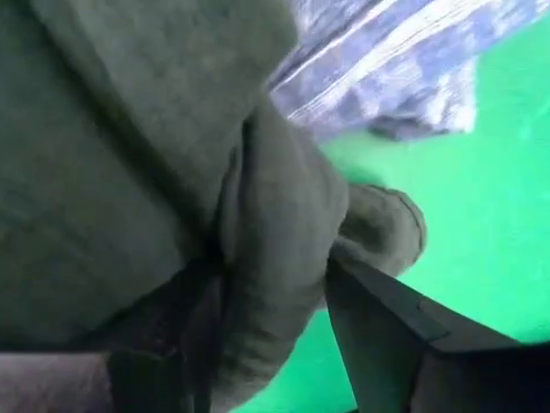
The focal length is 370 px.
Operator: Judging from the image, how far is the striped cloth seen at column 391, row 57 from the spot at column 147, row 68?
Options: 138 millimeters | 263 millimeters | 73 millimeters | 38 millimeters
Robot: 73 millimeters
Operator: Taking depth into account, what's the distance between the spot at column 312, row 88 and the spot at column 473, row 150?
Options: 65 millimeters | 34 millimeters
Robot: 65 millimeters
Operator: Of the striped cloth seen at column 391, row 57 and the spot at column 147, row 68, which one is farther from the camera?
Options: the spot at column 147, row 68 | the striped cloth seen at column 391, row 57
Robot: the striped cloth seen at column 391, row 57
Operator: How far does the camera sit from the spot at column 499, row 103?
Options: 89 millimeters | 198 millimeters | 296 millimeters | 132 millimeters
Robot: 132 millimeters
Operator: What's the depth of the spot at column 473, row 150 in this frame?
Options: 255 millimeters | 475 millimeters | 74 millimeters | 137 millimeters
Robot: 137 millimeters
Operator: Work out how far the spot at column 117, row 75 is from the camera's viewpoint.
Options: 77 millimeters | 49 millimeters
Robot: 77 millimeters
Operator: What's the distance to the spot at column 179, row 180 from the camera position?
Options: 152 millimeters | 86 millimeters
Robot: 86 millimeters
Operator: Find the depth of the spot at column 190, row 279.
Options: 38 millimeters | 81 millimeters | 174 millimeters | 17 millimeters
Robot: 81 millimeters
